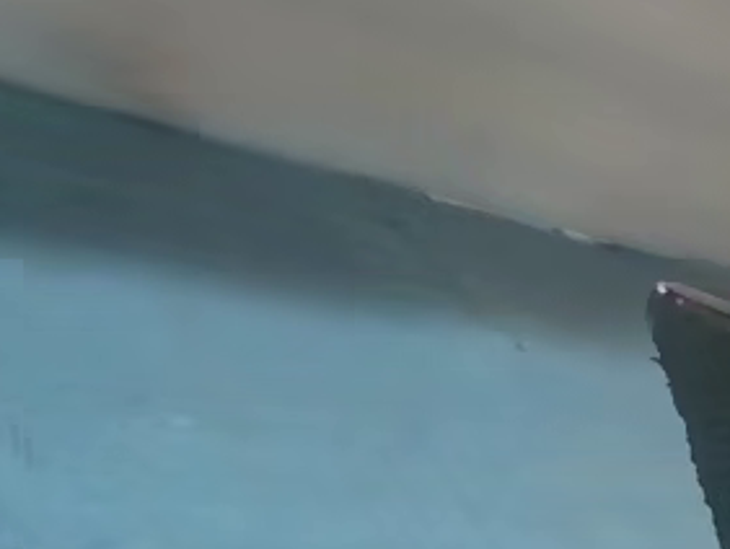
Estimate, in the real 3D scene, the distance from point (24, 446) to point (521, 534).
I get 185 mm.
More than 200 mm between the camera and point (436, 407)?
yes
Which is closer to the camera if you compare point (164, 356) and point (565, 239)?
Point (164, 356) is the nearer one.
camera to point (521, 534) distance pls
Around 389 mm.
